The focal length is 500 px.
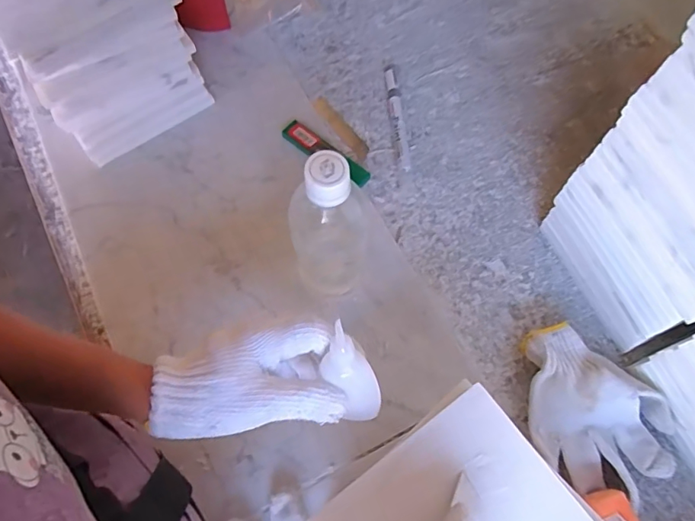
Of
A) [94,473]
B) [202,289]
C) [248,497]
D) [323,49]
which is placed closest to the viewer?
[94,473]

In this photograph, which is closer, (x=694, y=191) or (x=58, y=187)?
(x=694, y=191)

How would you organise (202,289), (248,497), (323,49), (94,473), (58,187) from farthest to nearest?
(323,49) → (58,187) → (202,289) → (248,497) → (94,473)

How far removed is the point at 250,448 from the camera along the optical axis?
45.3cm

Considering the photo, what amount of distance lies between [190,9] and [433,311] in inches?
18.01

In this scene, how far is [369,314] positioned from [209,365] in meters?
0.204

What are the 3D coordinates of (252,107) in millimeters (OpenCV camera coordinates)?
(-114, -184, 601)

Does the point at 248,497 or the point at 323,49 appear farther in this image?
the point at 323,49

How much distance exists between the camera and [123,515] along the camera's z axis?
0.306 metres

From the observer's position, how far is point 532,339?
1.561 feet

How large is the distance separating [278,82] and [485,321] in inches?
14.92

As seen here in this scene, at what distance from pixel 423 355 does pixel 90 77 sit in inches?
17.05

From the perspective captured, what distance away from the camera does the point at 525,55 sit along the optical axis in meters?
0.638

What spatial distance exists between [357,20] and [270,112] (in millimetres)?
189

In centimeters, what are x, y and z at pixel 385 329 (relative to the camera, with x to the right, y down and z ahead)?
(3.7, 6.8, 49.2)

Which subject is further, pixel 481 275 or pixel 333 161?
pixel 481 275

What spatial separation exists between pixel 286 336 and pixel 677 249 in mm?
296

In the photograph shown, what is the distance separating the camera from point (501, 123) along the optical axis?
23.50 inches

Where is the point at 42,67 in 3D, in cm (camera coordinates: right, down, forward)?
(-28.1, -17.8, 45.9)

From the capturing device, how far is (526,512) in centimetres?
32.8

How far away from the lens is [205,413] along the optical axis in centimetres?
31.0

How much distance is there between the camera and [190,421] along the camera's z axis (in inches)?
12.16

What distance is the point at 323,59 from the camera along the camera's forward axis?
2.090ft
